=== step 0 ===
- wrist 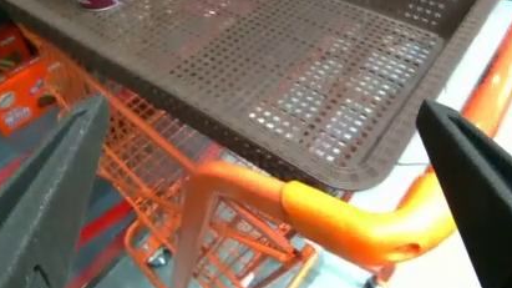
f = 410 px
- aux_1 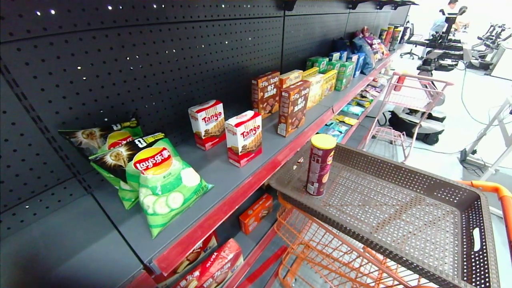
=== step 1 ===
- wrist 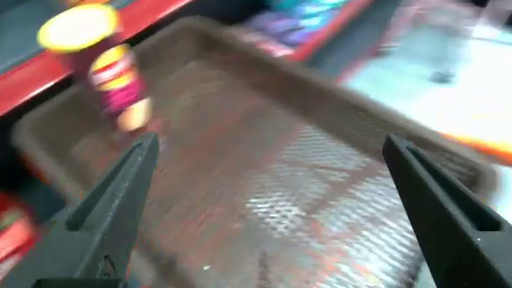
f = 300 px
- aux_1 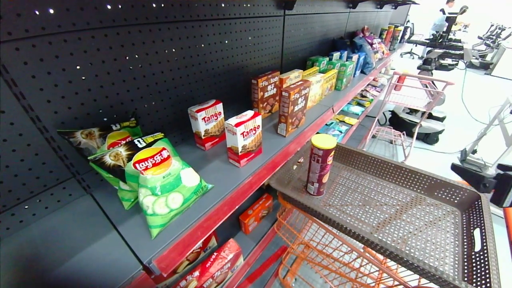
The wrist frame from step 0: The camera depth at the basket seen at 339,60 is 0.456 m.
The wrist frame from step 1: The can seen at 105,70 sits 0.315 m from the camera.
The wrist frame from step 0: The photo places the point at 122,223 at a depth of 1.031 m.
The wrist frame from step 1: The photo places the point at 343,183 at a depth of 0.438 m.
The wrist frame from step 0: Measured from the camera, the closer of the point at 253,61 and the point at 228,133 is the point at 228,133.
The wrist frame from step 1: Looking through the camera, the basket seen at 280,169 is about 0.450 m away.
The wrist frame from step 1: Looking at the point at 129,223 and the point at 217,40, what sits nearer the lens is the point at 129,223.
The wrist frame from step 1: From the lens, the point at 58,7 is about 0.442 m away.
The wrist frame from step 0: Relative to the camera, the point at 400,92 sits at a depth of 0.421 m.
